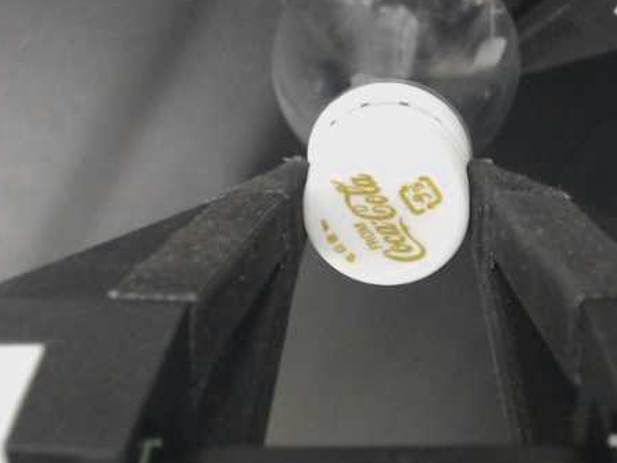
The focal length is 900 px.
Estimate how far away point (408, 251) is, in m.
0.163
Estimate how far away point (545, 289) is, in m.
0.106
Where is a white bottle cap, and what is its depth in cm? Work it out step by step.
Pixel: (390, 147)
Edges: (382, 284), (391, 82)
Span in pixels = sqrt((391 - 382)^2 + (284 - 82)^2) = 202 px
Real span: about 3.8 cm
Depth = focal length * real span / span in pixels = 900 * 3.8 / 202 = 16.9 cm
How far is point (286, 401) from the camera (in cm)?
42.5
